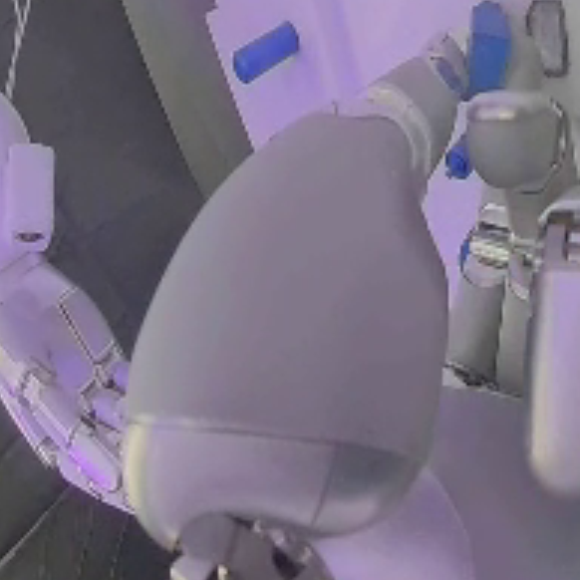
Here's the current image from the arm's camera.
Query: Between the spot at pixel (458,225) and the spot at pixel (177,52), what's closest to the camera?
Result: The spot at pixel (458,225)
Query: What's the straight distance from the spot at pixel (458,225) over to the spot at pixel (464,7)?
Result: 106 millimeters
Query: Could you check if the spot at pixel (147,273) is closer to the camera than 500 millimeters? Answer yes or no.
Result: No
Query: Depth-wise, the spot at pixel (121,195) or the spot at pixel (464,7): which comes first?
Result: The spot at pixel (464,7)
Query: Compute the norm of the vector from the spot at pixel (121,195) to the spot at pixel (177,52).
Result: 816 millimeters
Query: For this image, determine the depth of the spot at pixel (162,165).
Result: 1236 millimeters
Query: Find the real distance, not the image one, between the spot at pixel (147,273) and the spot at pixel (162,165).
Result: 271 millimeters
